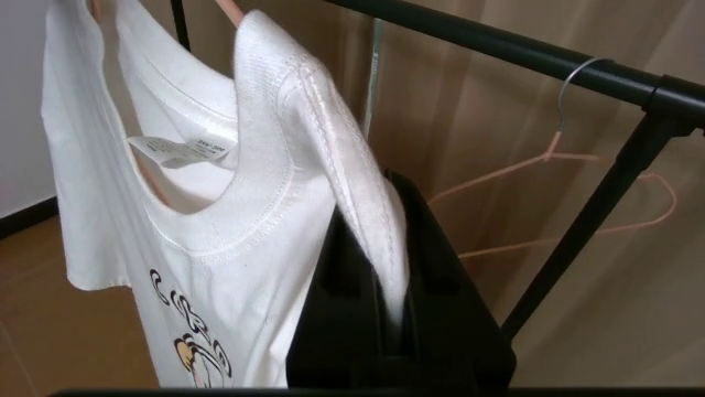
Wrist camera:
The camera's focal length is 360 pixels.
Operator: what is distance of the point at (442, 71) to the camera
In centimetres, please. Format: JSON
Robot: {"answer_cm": 58.5}
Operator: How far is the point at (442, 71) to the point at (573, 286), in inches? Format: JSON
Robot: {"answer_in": 17.4}
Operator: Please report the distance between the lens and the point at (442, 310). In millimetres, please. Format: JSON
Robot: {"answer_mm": 79}
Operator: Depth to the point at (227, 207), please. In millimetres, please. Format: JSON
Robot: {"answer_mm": 171}
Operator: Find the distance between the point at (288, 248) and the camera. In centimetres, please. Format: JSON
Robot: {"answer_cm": 15.4}
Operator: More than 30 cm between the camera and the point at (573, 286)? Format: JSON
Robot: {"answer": true}
